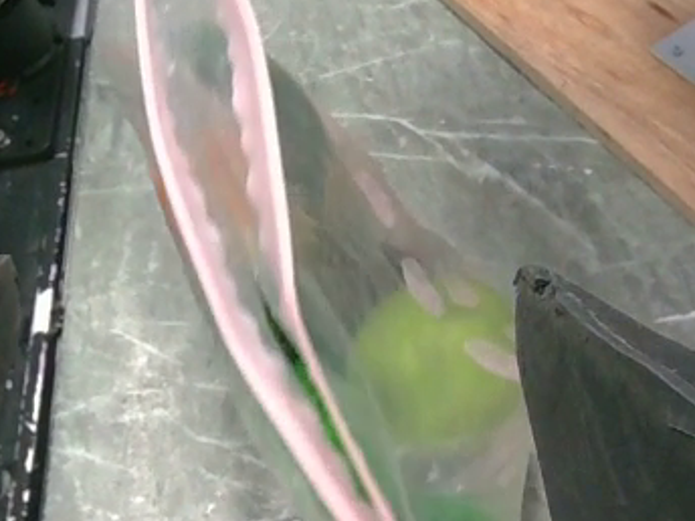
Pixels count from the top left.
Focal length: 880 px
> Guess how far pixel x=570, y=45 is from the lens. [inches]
About 22.3 in
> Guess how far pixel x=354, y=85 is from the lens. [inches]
About 23.1 in
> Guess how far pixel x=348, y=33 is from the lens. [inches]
About 24.2 in
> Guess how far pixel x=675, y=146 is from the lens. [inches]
About 20.3 in
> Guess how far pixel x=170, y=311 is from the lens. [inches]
About 20.4 in
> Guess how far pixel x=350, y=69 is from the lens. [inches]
About 23.4 in
